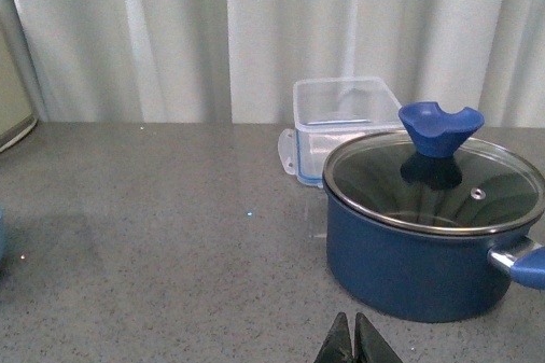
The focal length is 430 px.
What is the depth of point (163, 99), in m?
0.682
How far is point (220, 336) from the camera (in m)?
0.315
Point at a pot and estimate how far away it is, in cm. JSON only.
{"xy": [403, 260], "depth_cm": 29.5}
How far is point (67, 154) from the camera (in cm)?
59.8
